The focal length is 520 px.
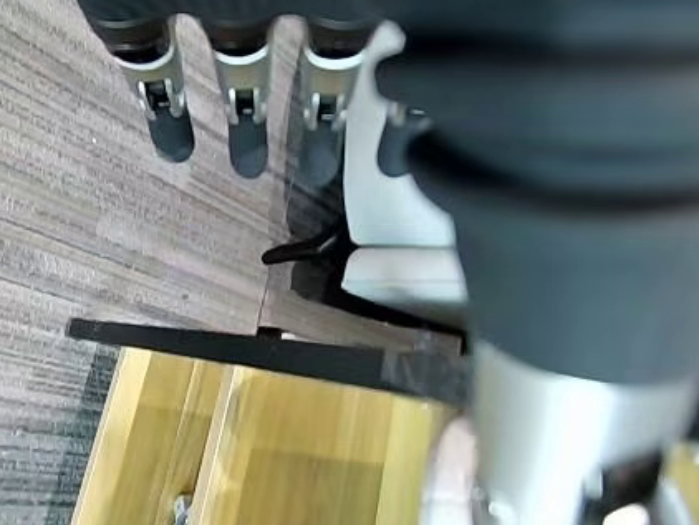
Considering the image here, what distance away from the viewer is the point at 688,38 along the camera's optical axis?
4.2 cm

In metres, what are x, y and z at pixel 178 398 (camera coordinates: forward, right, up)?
(0.521, -0.177, -0.140)

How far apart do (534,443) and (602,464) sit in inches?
0.48

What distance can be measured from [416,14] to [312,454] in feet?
1.310

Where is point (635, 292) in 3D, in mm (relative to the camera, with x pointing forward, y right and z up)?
(61, 33, -3)

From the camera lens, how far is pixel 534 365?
0.078 meters

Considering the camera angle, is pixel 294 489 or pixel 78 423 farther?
pixel 78 423

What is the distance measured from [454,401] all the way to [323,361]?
84 millimetres

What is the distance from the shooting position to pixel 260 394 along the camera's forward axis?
38.2 cm

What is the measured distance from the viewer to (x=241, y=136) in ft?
0.555

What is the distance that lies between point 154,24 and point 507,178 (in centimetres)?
7.1

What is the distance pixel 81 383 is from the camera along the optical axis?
56.3 centimetres

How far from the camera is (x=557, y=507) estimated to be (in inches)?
4.02

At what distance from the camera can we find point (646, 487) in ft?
0.334

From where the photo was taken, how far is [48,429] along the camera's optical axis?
537mm

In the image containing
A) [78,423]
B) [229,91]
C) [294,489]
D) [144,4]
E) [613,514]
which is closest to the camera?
[144,4]

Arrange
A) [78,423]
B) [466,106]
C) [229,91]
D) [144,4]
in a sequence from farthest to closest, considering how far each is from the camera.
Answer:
[78,423]
[229,91]
[144,4]
[466,106]

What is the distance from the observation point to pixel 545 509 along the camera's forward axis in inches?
4.03

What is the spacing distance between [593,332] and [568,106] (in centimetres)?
3.3

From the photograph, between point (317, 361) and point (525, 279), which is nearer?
point (525, 279)

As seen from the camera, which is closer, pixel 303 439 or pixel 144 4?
pixel 144 4

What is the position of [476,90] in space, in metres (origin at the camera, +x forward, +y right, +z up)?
(0.052, 0.012, 0.017)

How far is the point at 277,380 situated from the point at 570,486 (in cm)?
31.2
